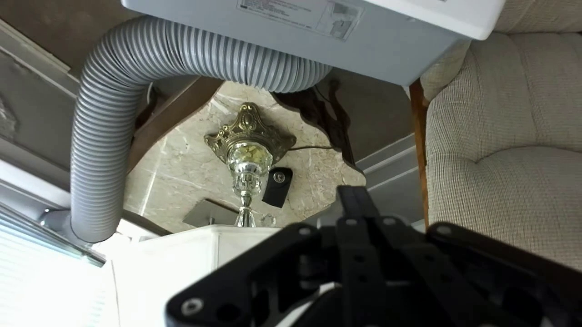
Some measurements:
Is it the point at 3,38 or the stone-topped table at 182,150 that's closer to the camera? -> The stone-topped table at 182,150 is closer.
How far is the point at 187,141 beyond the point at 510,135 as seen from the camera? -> About 5.7 inches further away.
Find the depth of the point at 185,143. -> 35.0 inches, roughly.
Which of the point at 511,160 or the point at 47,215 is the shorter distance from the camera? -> The nearer one is the point at 511,160.
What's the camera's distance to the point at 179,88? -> It's about 38.4 inches away.
